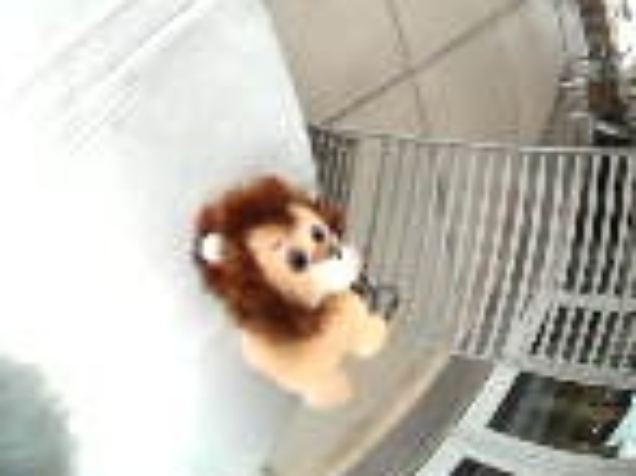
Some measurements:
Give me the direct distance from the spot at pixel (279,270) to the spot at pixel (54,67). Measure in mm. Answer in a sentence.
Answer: The straight-line distance between the spot at pixel (279,270) and the spot at pixel (54,67) is 144mm.
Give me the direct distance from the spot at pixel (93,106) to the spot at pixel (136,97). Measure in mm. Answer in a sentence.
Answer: The straight-line distance between the spot at pixel (93,106) and the spot at pixel (136,97) is 22mm.
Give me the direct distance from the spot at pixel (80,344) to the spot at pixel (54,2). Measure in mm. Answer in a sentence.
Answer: The straight-line distance between the spot at pixel (80,344) and the spot at pixel (54,2) is 162mm.
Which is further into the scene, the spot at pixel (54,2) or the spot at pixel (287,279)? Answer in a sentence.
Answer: Of the spot at pixel (54,2) and the spot at pixel (287,279), the one sitting further away is the spot at pixel (287,279).
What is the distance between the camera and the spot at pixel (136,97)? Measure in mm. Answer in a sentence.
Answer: The spot at pixel (136,97) has a depth from the camera of 130mm.
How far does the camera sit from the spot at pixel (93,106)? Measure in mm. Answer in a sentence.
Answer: From the lens, the spot at pixel (93,106) is about 115mm away.
